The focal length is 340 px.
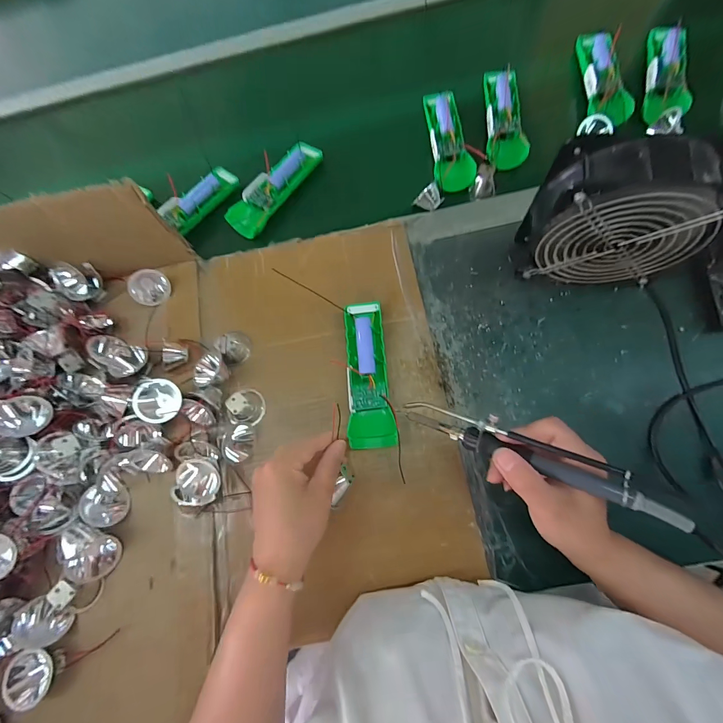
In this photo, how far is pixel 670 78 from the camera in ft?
1.276

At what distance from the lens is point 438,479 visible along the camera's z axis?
0.350m

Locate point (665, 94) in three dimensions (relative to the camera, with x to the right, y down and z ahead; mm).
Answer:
(348, -305, 390)

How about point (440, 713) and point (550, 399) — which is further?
point (550, 399)

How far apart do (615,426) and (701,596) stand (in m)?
0.146

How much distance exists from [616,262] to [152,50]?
108.8 cm

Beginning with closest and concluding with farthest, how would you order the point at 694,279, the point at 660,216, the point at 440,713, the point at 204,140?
1. the point at 440,713
2. the point at 660,216
3. the point at 694,279
4. the point at 204,140

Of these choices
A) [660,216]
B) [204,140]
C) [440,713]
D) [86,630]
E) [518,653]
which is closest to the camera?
[440,713]

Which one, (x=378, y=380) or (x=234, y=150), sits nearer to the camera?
(x=378, y=380)

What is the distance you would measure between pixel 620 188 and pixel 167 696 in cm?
60.5

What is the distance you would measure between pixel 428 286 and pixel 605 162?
0.626ft

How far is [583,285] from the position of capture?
382 mm

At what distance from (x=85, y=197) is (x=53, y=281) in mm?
135

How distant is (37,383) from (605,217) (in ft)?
1.829

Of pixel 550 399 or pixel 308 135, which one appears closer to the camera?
pixel 550 399

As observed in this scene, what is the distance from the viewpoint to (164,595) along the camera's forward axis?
0.330m

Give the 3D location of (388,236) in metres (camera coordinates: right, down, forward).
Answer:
(0.034, -0.153, 0.419)

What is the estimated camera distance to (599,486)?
0.770 feet

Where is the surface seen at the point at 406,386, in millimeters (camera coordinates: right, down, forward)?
(50, 28, 379)

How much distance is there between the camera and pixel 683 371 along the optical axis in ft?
1.135

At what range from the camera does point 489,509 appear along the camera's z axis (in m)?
0.340

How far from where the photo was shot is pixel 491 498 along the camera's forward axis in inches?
13.49

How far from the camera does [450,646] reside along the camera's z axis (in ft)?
0.754
